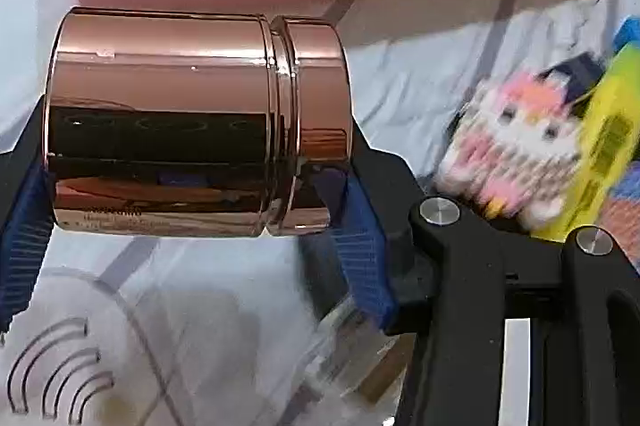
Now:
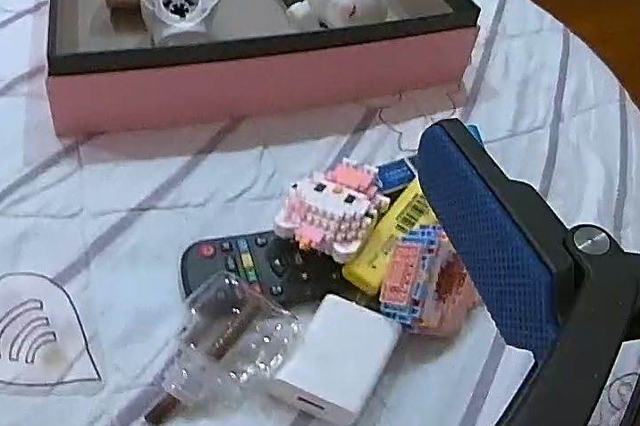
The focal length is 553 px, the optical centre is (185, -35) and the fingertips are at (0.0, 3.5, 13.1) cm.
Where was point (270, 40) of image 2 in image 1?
out of view
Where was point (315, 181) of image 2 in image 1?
[499, 105]
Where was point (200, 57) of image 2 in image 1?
out of view
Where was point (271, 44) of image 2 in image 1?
out of view
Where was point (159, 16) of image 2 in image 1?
out of view
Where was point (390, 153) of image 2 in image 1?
[542, 50]
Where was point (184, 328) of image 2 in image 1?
[312, 354]
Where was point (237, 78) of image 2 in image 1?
out of view
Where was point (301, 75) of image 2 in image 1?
out of view
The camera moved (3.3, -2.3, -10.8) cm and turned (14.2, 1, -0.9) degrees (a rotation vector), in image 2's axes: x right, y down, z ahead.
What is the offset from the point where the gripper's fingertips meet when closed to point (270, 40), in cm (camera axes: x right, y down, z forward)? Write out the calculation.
Same point in image 1: out of view, so can't triangulate
Estimated depth ~ 31.0 cm
Right of the camera ~ 4.9 cm
Down from the camera ~ 4.3 cm
From the fingertips = (right, down, depth) - fingertips = (4.9, 4.3, 31.0) - (0.0, 3.5, 13.1) = (4.9, 0.8, 17.9) cm
Between the fingers? no
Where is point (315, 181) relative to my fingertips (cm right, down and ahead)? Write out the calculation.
Same point in image 1: (499, 105)
Lens distortion: too large to triangulate
Estimated depth ~ 24.2 cm
Right of the camera ~ 6.2 cm
Down from the camera ~ 10.2 cm
From the fingertips = (right, down, depth) - fingertips = (6.2, 10.2, 24.2) - (0.0, 3.5, 13.1) = (6.2, 6.7, 11.1) cm
Between the fingers? no
